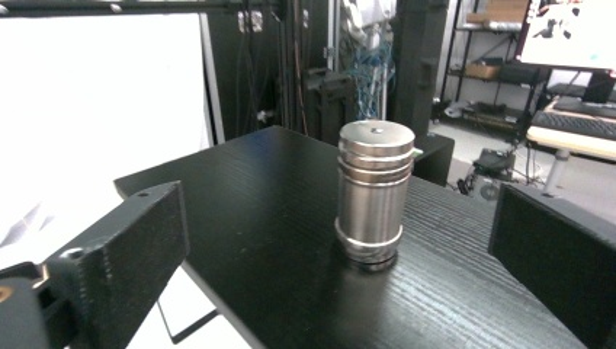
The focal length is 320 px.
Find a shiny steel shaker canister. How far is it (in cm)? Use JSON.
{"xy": [375, 144], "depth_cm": 16.0}
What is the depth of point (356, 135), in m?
0.17
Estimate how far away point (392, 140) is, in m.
0.17
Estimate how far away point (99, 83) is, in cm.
145.5
